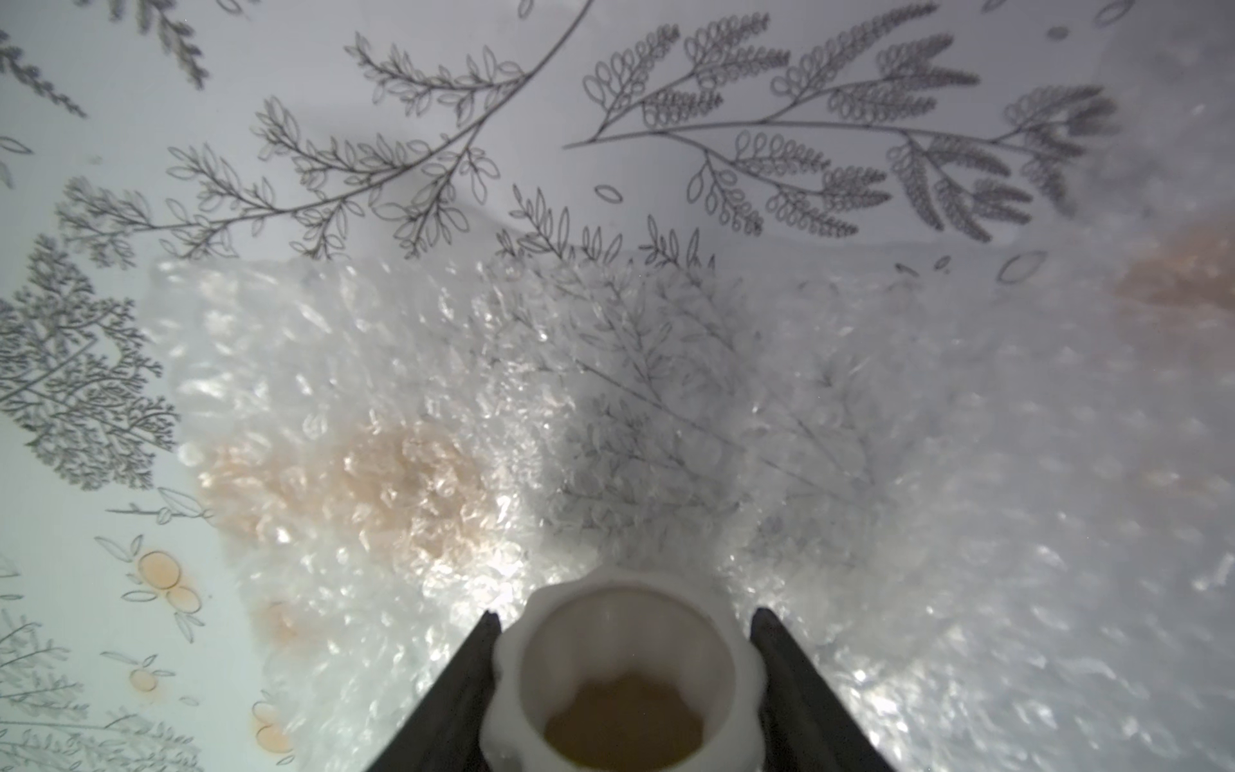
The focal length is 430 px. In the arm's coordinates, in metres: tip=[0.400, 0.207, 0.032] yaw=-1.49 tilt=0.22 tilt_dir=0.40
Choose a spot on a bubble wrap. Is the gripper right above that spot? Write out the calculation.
Bubble wrap: pixel (933, 462)
Going straight down, the gripper lands at: (630, 580)
Gap right in the picture ≈ 0.069 m
Gap up in the picture ≈ 0.034 m
Picture right, in the arm's axes = (cos(yaw), sin(yaw)) = (cos(-1.49), sin(-1.49)) = (0.081, -0.997)
Picture up, in the arm's axes = (-sin(yaw), cos(yaw)) = (0.997, 0.081)
Move = gap right × picture right + gap up × picture up = 0.069 × (0.081, -0.997) + 0.034 × (0.997, 0.081) = (0.039, -0.066) m
New position = tip + move = (0.400, 0.207) + (0.039, -0.066) = (0.439, 0.141) m
Length of the move = √(0.039² + (-0.066)²) = 0.077 m
Lined up (within 0.02 m)? 0.077 ≥ 0.02, so no
